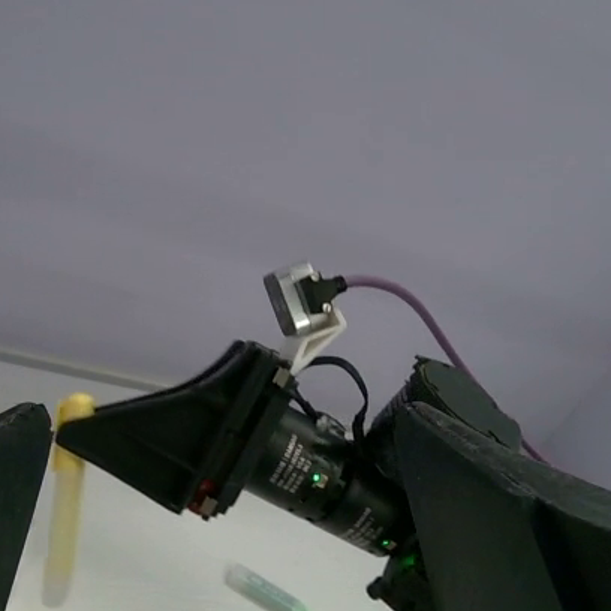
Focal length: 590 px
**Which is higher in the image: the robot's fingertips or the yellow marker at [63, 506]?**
the robot's fingertips

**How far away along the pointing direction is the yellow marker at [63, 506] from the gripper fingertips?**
5.6 cm

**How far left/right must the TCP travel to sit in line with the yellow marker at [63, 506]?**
left 9.5 cm

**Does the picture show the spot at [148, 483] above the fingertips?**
no

